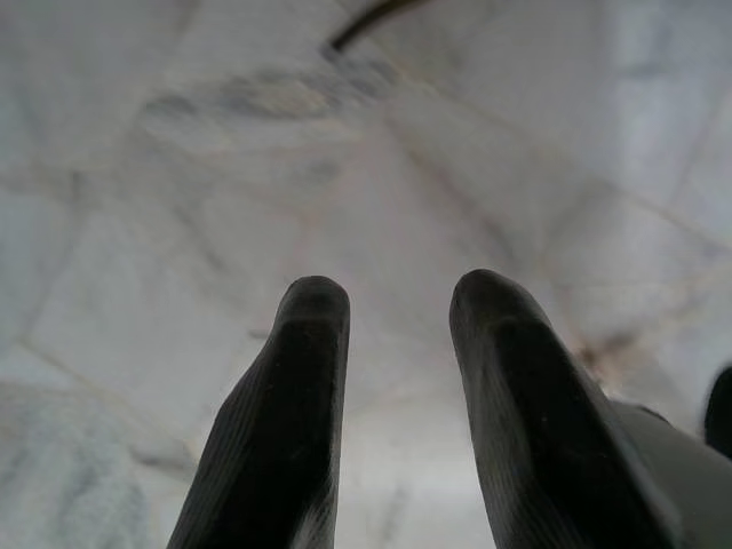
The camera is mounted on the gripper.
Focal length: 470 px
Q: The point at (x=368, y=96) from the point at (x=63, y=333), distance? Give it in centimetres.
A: Somewhere around 67.0 centimetres.
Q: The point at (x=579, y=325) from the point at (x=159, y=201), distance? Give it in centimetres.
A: Somewhere around 70.2 centimetres.
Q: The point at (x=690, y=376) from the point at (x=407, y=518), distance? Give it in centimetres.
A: Somewhere around 43.3 centimetres.
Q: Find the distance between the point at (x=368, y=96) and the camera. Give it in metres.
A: 0.717 metres or so.
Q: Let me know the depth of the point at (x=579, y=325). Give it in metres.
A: I'd estimate 0.630 metres.
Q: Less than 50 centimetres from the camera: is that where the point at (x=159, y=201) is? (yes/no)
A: No
